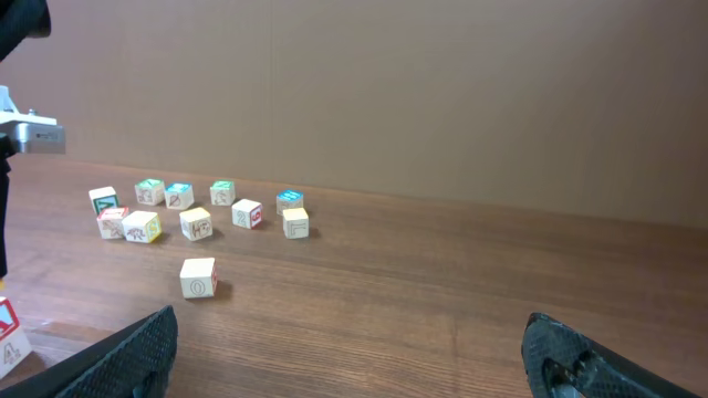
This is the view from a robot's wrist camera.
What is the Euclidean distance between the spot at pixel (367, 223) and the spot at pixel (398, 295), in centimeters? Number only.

16.0

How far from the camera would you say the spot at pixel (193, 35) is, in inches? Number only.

22.6

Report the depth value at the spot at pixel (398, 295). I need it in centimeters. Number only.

39.1

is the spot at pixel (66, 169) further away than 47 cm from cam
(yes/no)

Yes.

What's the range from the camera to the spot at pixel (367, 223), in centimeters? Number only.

53.4

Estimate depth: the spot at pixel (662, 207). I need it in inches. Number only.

22.8

